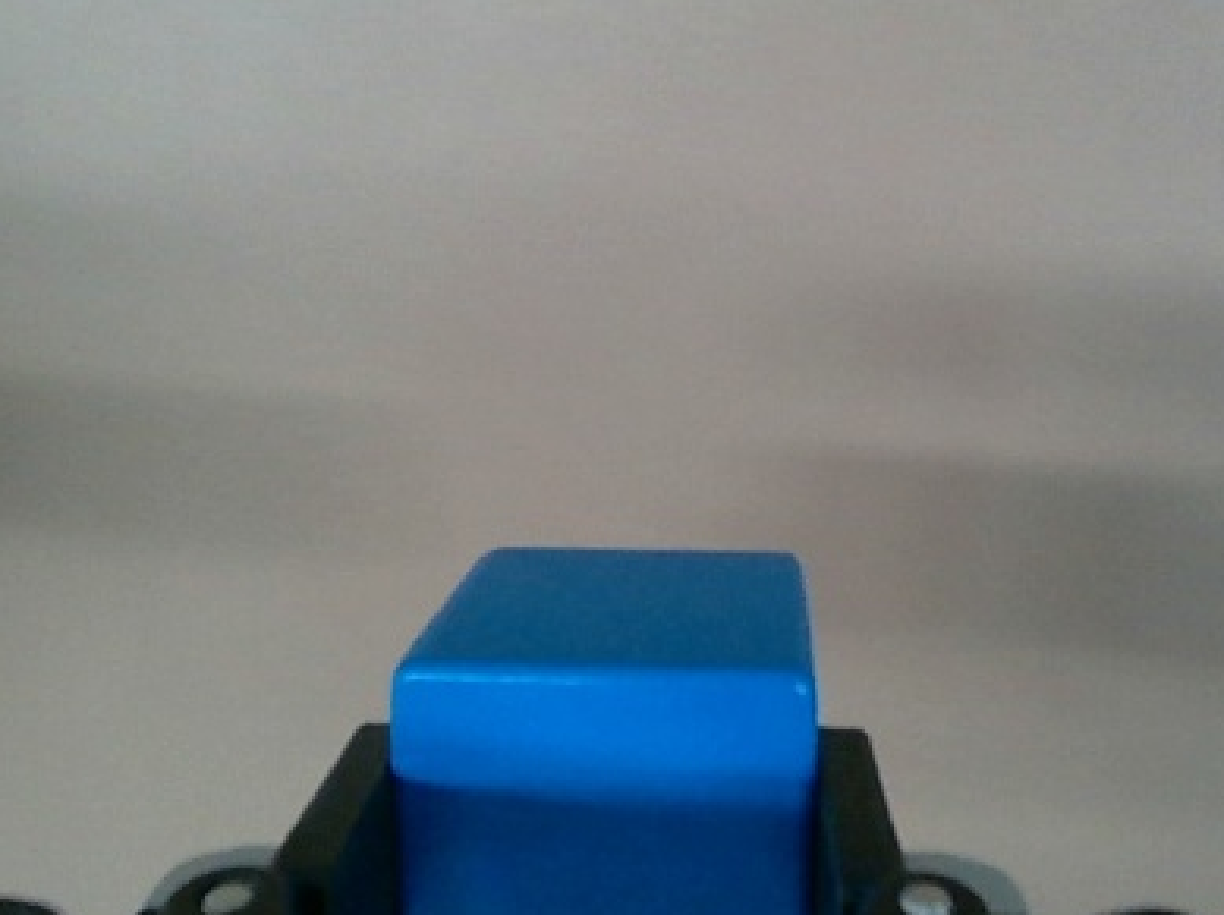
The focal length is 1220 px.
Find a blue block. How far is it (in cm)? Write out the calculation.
Location: (605, 712)
Edge pixels: (399, 801), (808, 809)
Apparent size = √((808 − 399)² + (809 − 801)²) = 409 px
Actual size ≈ 4.6 cm
Depth = focal length × actual size ÷ apparent size = 1220 × 4.6 ÷ 409 = 13.7 cm
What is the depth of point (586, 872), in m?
0.14
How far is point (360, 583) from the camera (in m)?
0.40
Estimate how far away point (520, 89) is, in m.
0.36
